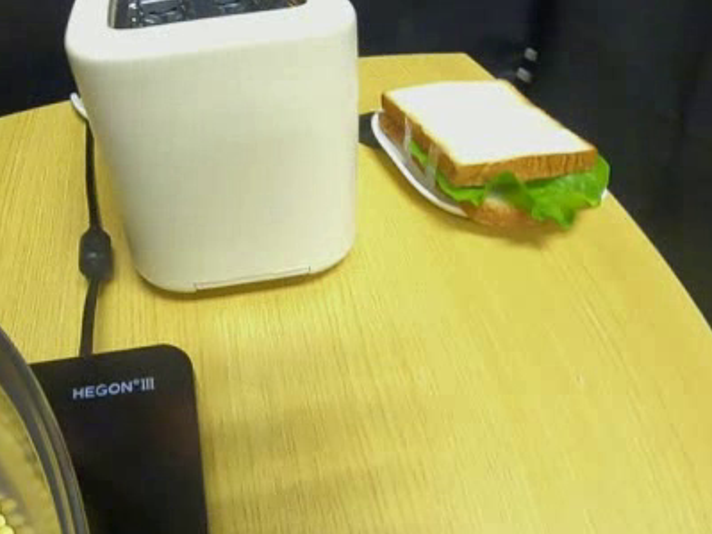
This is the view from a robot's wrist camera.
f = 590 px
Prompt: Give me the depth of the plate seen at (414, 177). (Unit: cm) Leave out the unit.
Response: 36.5

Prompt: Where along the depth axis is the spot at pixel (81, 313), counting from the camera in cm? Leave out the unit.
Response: 29.8

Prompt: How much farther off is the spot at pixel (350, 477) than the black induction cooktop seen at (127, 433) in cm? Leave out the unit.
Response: 3.4

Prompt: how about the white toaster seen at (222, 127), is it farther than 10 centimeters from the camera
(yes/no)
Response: Yes

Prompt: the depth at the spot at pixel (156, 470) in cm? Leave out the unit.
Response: 18.5

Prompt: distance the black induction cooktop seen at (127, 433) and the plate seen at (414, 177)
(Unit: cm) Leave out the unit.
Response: 25.0

